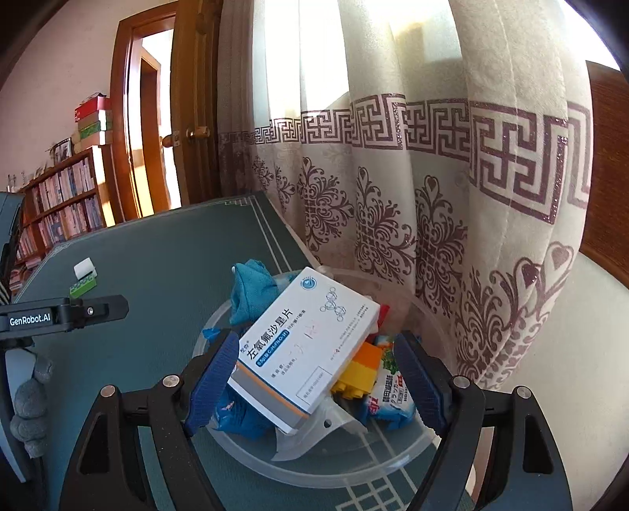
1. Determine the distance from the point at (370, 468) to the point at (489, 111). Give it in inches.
around 8.1 inches
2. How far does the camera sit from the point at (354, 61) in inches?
around 6.4 inches
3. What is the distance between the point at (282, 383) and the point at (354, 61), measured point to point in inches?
around 10.5 inches
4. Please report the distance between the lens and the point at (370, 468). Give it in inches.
around 4.1 inches
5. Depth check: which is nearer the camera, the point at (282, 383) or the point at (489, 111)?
the point at (489, 111)
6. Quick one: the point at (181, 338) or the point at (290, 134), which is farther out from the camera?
the point at (290, 134)
